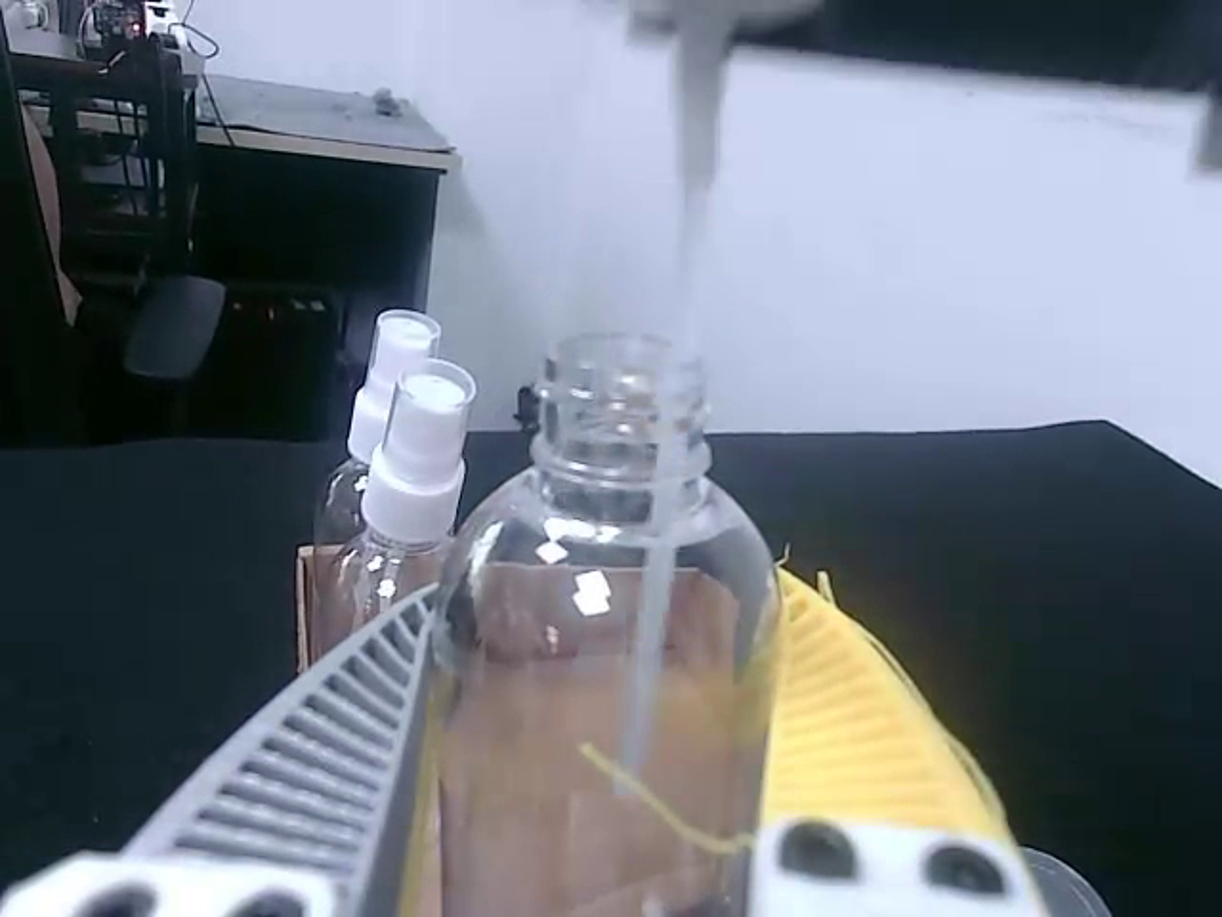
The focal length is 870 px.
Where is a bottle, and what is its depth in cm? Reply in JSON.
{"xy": [558, 826], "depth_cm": 9.5}
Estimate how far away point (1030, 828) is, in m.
0.319
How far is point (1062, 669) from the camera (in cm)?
41.6
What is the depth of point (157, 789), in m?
0.268
